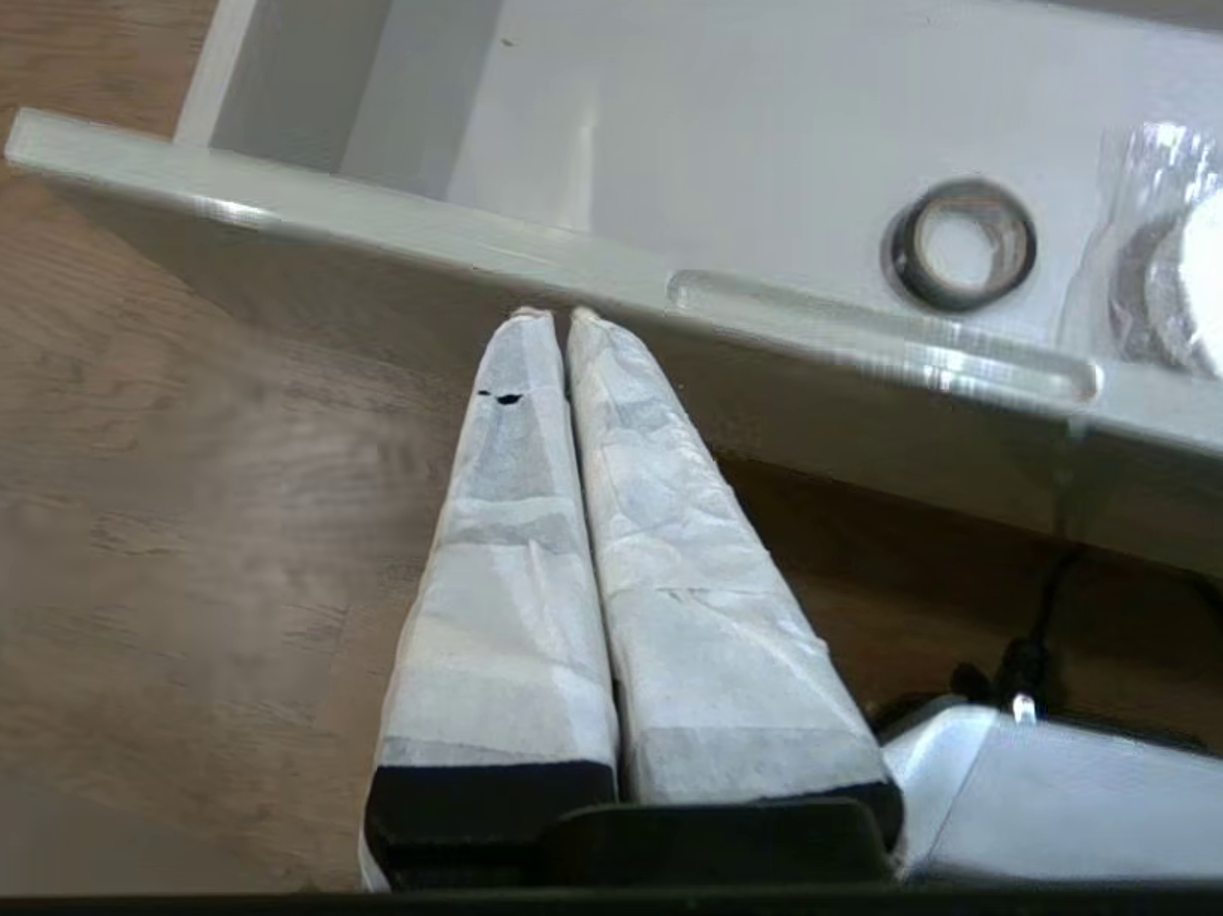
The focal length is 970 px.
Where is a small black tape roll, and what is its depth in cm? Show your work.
Pixel: (969, 199)
Edge pixels: (905, 291), (1019, 203)
Apparent span = sqrt((1019 - 905)^2 + (291 - 203)^2) = 144 px
Physical span: about 7.4 cm
Distance from the camera = focal length * physical span / apparent span = 970 * 7.4 / 144 = 49.8 cm
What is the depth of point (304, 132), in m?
0.475
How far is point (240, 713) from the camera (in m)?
0.878
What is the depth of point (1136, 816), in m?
0.565
